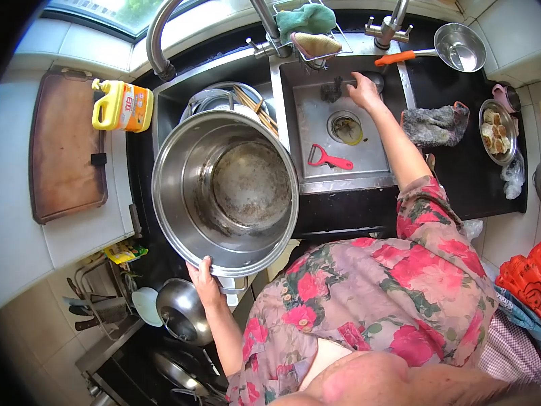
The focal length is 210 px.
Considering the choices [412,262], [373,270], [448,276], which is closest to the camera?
[448,276]

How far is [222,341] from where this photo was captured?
35.6 cm

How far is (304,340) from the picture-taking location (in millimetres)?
220

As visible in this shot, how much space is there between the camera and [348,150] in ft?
2.008

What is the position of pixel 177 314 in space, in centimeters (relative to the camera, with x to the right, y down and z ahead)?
(-35.9, 40.8, 64.3)

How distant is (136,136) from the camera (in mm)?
590

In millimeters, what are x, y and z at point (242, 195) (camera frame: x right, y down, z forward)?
(-72, -18, 528)

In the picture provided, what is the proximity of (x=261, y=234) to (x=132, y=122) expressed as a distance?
51.3 centimetres

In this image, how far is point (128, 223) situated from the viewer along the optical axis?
22.94 inches

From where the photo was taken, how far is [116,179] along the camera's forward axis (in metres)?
0.538

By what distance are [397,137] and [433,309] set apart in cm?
31.7

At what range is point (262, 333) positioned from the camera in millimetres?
280

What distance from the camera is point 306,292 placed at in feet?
0.947

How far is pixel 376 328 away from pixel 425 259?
0.098 metres

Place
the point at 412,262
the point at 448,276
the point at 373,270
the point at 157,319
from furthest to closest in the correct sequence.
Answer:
the point at 157,319 → the point at 373,270 → the point at 412,262 → the point at 448,276

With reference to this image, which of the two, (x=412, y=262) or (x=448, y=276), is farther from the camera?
(x=412, y=262)

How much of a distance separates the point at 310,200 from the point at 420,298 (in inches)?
14.34

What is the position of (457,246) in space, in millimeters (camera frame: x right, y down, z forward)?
(205, 47, 157)

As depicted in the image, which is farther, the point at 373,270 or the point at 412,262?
the point at 373,270

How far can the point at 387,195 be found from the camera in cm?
44.3

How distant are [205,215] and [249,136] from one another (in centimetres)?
22.5

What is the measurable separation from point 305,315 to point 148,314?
0.802m
